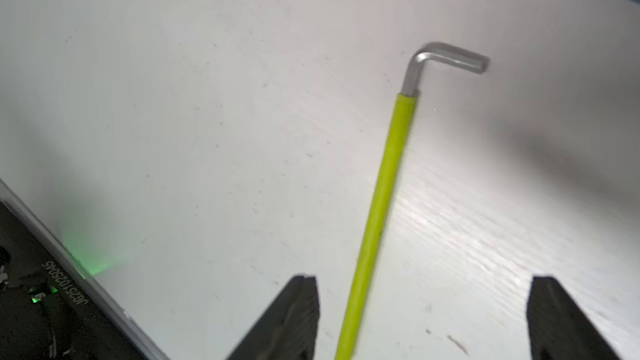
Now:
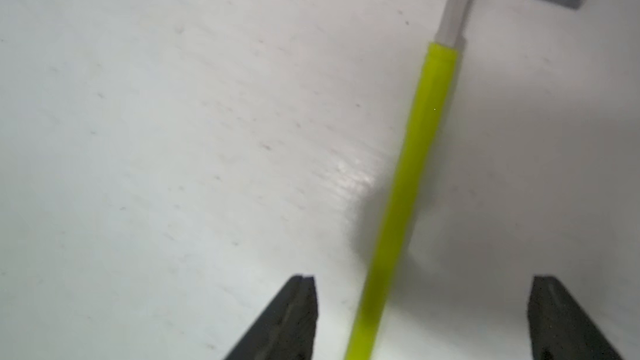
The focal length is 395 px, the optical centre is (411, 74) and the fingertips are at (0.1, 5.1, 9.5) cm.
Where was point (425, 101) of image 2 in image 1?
[396, 128]
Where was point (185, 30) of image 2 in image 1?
[267, 85]
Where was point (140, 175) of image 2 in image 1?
[240, 172]
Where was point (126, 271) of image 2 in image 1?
[230, 232]
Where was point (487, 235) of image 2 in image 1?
[438, 213]
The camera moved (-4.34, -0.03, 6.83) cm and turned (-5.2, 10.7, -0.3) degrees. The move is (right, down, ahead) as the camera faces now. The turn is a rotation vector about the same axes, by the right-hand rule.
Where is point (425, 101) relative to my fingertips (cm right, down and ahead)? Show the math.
Match in image 1: (396, 128)
Lens distortion: small
Without the rotation = (396, 128) rotated by (5.2, -10.7, 0.3) degrees = (321, 92)
Disparity in x = 321 - 425 = -104 px
Pixels from centre = 321 - 411 = -90 px
Depth = (focal length * move right - pixels from centre * move ahead) / disparity = (395 * (-4.34) - (-90) * 6.83) / (-104) = (-1714.3 - (-614.7)) / (-104) = -1099.6 / (-104) = 10.6 cm
Right of the camera = (x - centre x) * depth / focal length = (425 - 411) * 10.6 / 395 = 0.4 cm
Down from the camera = (y - centre y) * depth / focal length = (101 - 74) * 10.6 / 395 = 0.7 cm
Offset = (right, down, depth) - fingertips = (0.4, 0.7, 10.6) - (0.1, 5.1, 9.5) = (0.3, -4.4, 1.1) cm
Between the fingers? no
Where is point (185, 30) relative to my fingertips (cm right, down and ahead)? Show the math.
Match in image 1: (267, 85)
Lens distortion: small, but non-square pixels can throw off triangulation
Estimated depth: about 11.9 cm
Right of the camera = (x - centre x) * depth / focal length = (185 - 411) * 11.9 / 395 = -6.8 cm
Down from the camera = (y - centre y) * depth / focal length = (30 - 74) * 11.9 / 395 = -1.3 cm
Offset = (right, down, depth) - fingertips = (-6.8, -1.3, 11.9) - (0.1, 5.1, 9.5) = (-6.9, -6.4, 2.4) cm
Between the fingers? no
